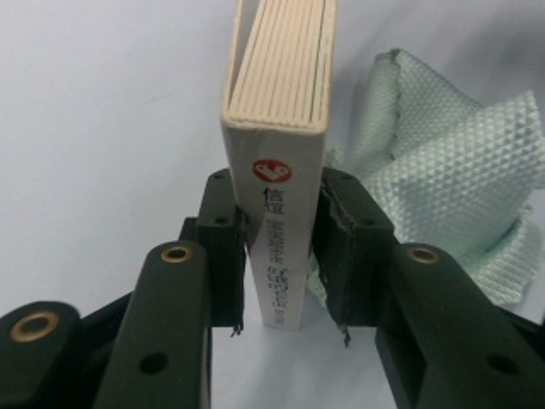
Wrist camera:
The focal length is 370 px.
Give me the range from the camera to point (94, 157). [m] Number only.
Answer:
0.215
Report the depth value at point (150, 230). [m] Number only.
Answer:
0.190
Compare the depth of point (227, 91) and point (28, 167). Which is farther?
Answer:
point (28, 167)
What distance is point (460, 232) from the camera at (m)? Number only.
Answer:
0.139
